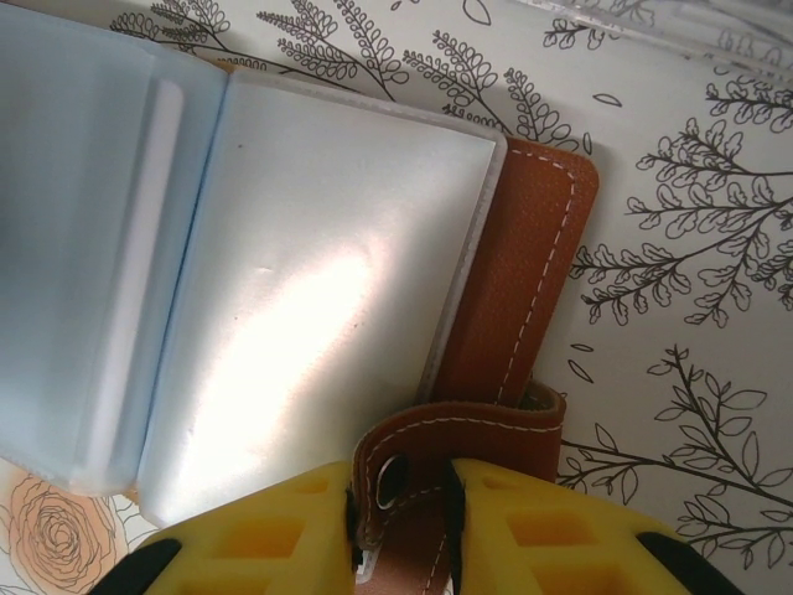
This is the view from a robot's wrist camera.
Q: What left-right and up-down translation of the end effector aligns it with the brown card holder at 488,414, leaving depth alone? No need to be exact. Tell me briefly.
A: 0.01 meters to the right and 0.02 meters up, then it's aligned.
